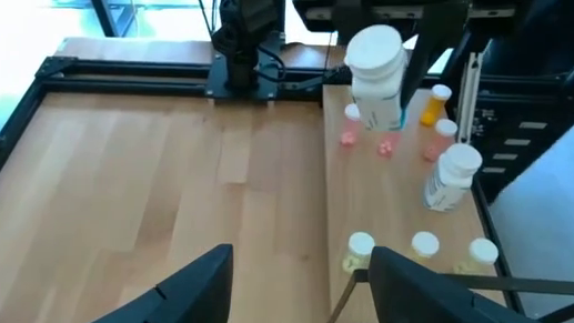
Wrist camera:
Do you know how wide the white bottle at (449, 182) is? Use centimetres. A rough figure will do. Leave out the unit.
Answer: 4
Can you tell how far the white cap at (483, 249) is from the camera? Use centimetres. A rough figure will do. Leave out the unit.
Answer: 37
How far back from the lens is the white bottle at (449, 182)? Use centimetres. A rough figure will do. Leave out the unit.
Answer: 42
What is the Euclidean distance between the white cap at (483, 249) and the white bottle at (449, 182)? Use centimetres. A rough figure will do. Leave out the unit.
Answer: 9
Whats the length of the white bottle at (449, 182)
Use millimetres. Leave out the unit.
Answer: 91
